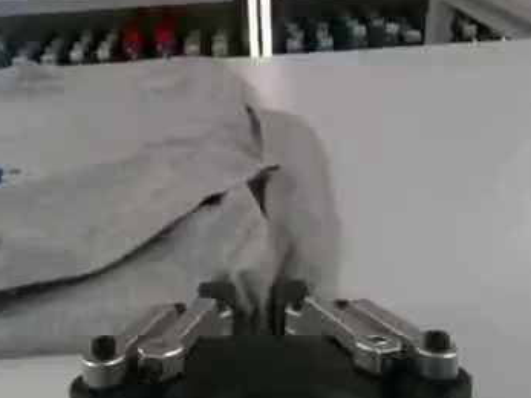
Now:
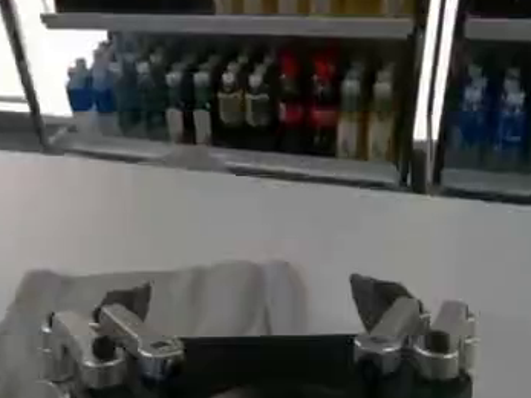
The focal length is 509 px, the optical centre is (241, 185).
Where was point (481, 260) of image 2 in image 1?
[313, 75]
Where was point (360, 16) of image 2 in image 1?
out of view
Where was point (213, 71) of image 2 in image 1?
[59, 52]
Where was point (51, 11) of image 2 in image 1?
out of view
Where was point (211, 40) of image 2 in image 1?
[52, 25]
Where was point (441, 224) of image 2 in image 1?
[283, 64]
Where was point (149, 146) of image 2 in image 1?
hidden
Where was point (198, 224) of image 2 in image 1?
[100, 89]
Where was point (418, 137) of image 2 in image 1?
hidden
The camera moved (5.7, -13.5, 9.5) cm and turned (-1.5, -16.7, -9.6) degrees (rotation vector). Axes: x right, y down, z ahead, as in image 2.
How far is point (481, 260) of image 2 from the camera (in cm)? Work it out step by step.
In image 1: (313, 75)
Lens distortion: small
Without the rotation = (313, 75) rotated by (1.5, 16.7, 9.6) degrees = (497, 78)
Disparity in y = 78 - 260 = -182 px
Pixels from centre = 78 - 185 = -107 px
Depth = (focal length * move down - pixels from centre * move ahead) / disparity = (509 * (-13.5) - (-107) * 9.5) / (-182) = (-6871.5 - (-1016.5)) / (-182) = -5855 / (-182) = 32.2 cm
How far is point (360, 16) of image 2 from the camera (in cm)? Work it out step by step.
In image 1: out of view, so can't triangulate
Depth by eye ~ 105.1 cm
